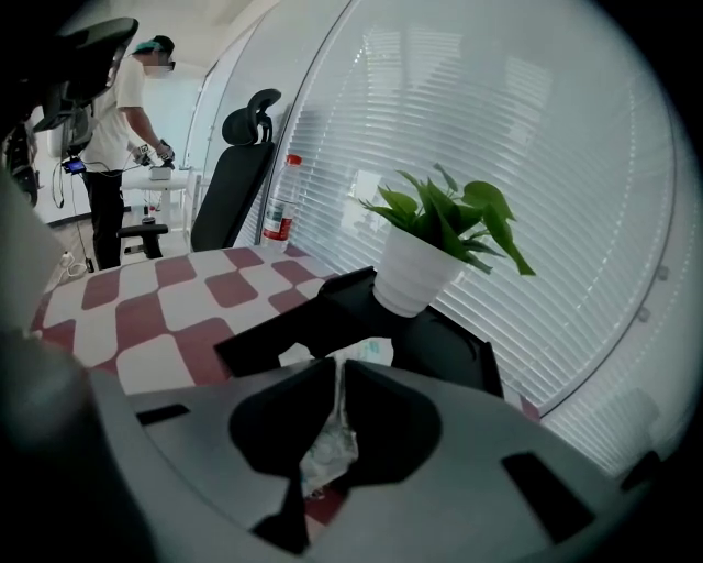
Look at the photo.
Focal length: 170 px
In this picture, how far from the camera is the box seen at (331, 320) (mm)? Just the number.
196
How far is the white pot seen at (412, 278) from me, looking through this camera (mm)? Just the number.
180
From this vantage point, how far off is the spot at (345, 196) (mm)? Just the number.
419
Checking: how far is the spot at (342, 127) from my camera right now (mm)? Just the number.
365
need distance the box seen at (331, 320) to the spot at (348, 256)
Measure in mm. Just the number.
286
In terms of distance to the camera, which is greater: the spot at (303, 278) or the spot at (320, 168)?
spot at (320, 168)
